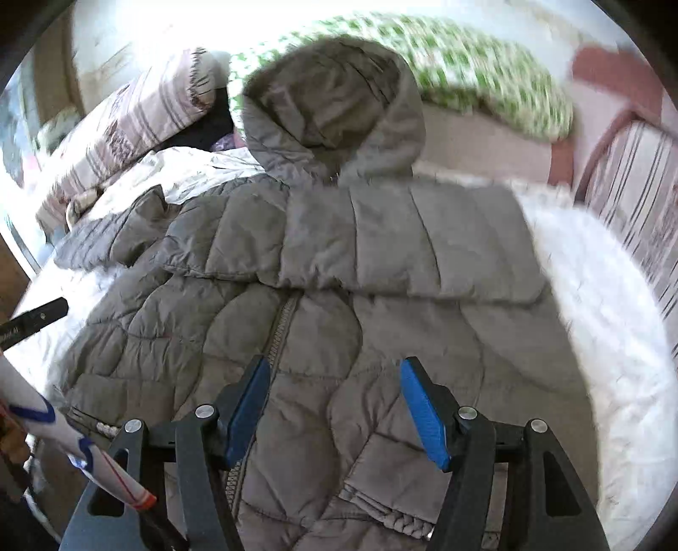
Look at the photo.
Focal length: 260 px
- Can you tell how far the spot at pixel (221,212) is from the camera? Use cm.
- 25.8 centimetres.
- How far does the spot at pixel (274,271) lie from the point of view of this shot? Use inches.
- 8.8 inches.
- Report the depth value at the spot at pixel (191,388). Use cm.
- 15.5 centimetres.
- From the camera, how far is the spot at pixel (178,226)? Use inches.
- 9.2 inches.
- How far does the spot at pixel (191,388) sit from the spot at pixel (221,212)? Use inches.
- 7.4 inches.
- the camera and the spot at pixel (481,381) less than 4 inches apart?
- Nope.
